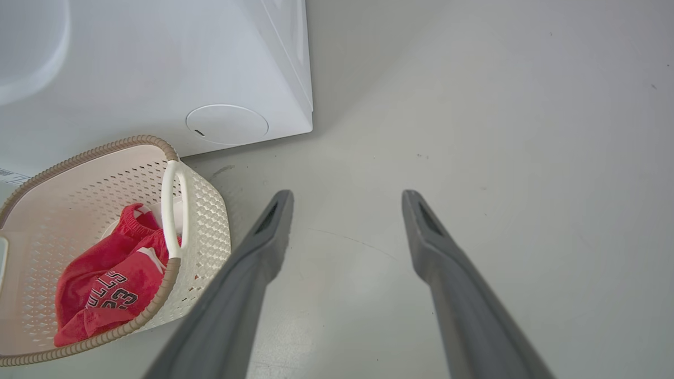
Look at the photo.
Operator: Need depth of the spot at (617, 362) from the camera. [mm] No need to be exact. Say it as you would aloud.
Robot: Three hundred two millimetres
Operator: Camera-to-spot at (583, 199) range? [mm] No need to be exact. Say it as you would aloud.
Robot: Three hundred sixty-four millimetres
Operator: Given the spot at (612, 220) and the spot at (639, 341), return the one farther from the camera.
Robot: The spot at (612, 220)
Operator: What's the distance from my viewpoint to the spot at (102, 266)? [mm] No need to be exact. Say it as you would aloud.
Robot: Three hundred seventy-five millimetres
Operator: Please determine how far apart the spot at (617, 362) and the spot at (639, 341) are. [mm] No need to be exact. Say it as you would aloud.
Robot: Thirty-eight millimetres
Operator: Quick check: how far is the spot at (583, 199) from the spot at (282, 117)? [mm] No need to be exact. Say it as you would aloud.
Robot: Four hundred forty-two millimetres
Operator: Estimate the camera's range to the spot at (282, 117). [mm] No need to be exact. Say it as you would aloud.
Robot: Four hundred seven millimetres
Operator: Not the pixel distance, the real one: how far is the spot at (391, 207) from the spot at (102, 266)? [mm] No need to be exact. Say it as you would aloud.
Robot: Four hundred fifteen millimetres
